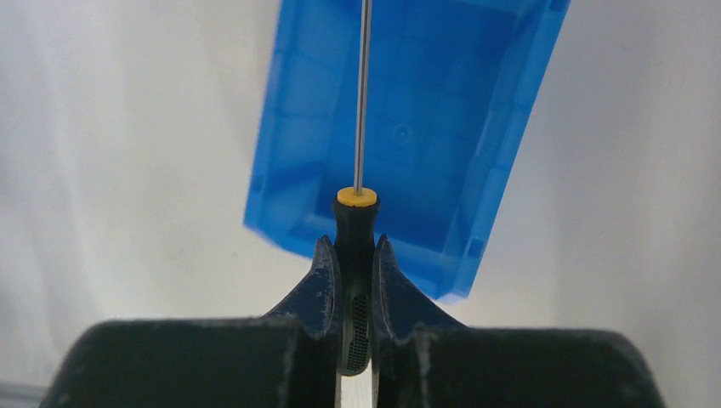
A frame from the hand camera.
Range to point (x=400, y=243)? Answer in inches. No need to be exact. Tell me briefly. Approximately 13 inches.
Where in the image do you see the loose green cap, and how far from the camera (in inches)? I don't see any loose green cap in this image.
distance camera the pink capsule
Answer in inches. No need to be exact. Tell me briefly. I can't see the pink capsule here.
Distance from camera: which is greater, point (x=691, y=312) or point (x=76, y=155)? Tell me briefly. Farther: point (x=76, y=155)
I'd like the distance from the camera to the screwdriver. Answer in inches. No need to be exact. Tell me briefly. I'd say 5 inches.
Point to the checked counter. I can't see the checked counter here.
